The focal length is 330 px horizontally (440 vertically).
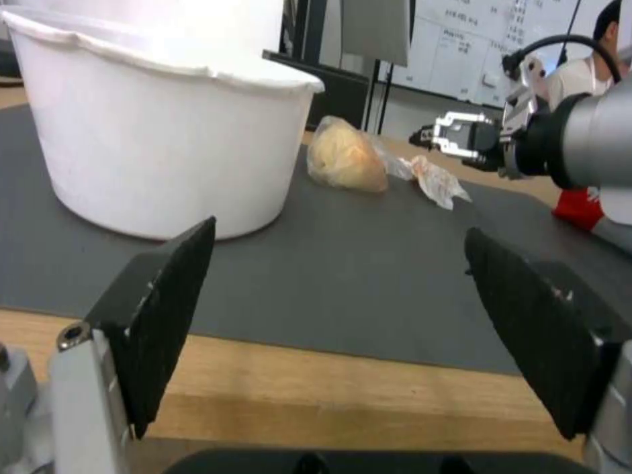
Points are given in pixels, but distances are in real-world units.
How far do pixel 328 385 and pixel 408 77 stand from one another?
309.8cm

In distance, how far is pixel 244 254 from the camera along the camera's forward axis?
0.237 meters

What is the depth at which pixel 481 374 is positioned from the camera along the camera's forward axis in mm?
192

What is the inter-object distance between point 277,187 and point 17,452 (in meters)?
0.209

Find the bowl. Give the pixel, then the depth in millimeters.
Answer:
[160,128], 183 millimeters

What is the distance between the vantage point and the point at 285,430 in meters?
0.158

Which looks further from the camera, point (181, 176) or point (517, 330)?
point (181, 176)

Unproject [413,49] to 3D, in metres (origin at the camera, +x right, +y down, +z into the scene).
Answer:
(0.861, -1.245, 2.871)

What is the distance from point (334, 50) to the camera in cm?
281.1

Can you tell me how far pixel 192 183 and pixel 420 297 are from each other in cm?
17.0

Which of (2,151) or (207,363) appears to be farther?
(2,151)

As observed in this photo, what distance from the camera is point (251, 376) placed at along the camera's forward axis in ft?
0.523

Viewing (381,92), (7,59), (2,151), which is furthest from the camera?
(381,92)

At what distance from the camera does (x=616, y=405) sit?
6.7 cm

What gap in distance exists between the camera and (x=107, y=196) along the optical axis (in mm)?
201

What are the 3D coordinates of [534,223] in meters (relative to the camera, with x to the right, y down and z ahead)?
(0.307, -0.014, 0.456)

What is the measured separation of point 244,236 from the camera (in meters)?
0.256

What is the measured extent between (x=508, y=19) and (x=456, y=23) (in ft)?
1.567
